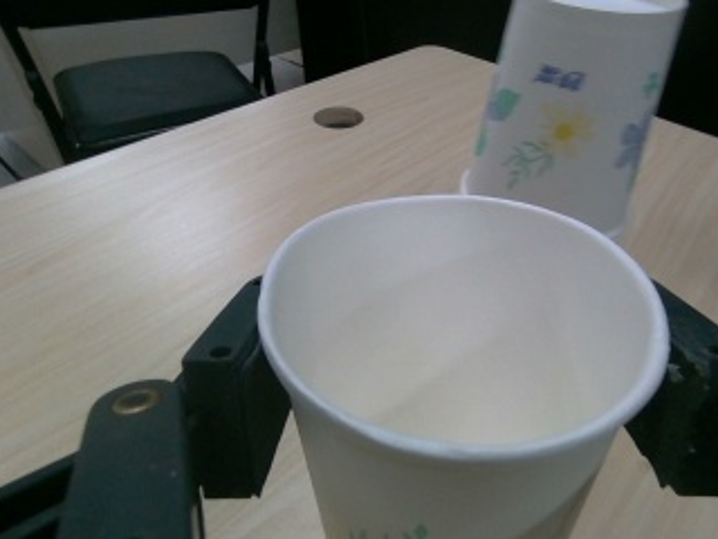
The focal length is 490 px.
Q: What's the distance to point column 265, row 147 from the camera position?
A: 437 mm or so.
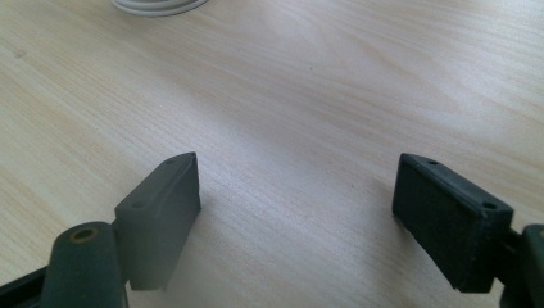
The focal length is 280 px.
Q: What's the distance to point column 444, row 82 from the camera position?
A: 135 mm or so.
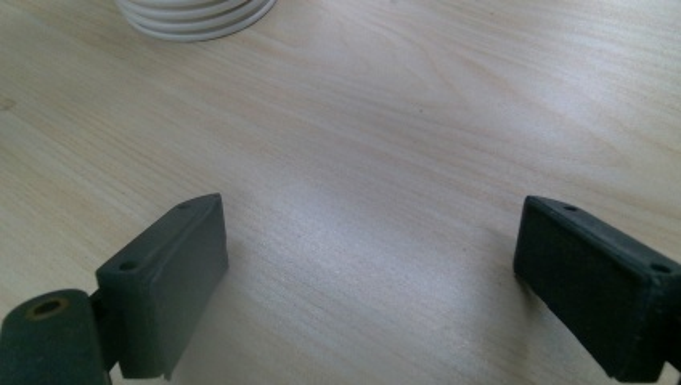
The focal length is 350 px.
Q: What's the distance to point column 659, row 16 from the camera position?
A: 152 mm or so.
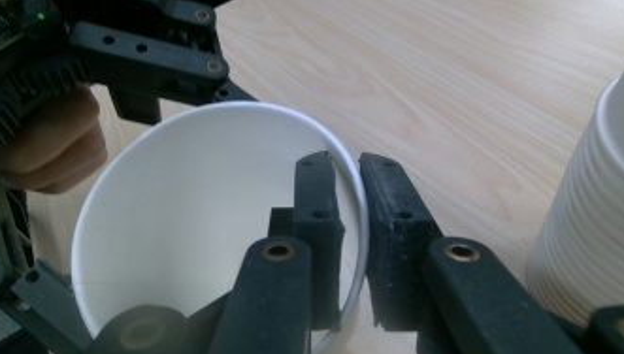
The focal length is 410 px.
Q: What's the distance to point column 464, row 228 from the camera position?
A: 222 mm or so.
